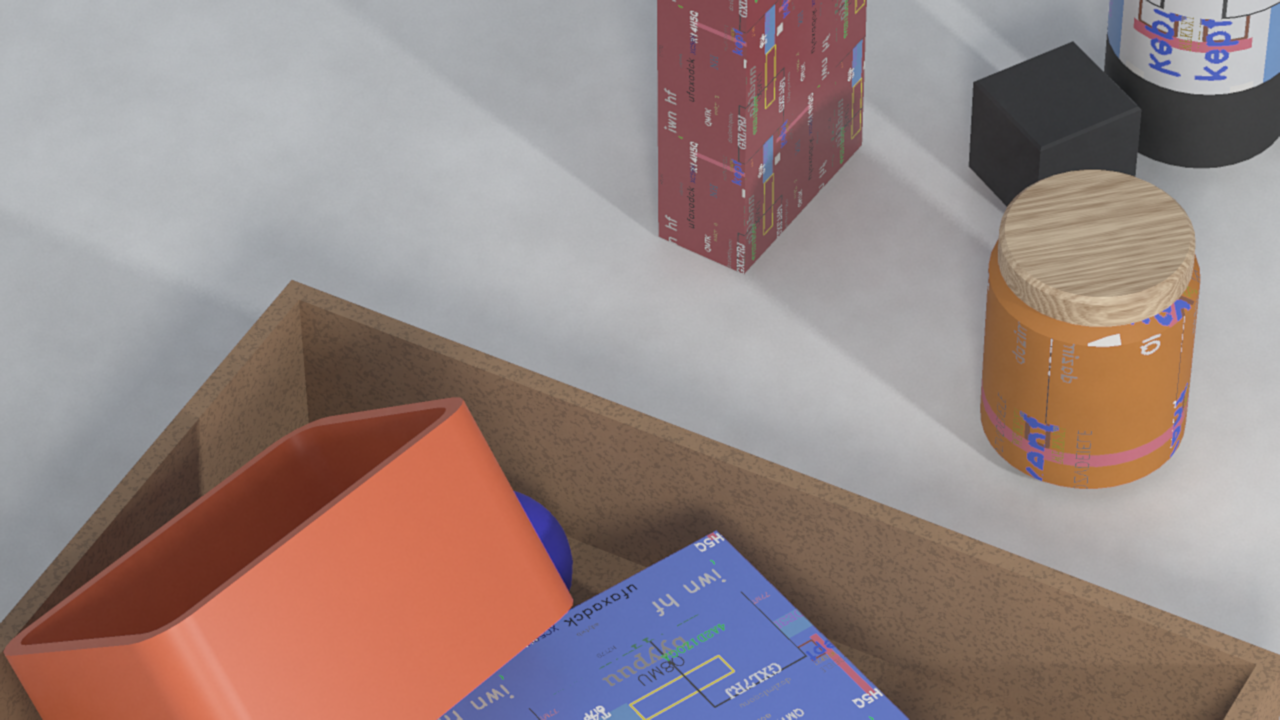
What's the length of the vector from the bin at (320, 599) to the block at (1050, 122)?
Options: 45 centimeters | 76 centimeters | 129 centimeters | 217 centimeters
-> 45 centimeters
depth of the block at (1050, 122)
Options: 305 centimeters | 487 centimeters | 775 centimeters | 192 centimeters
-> 192 centimeters
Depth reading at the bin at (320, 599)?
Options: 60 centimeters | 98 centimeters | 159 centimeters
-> 159 centimeters
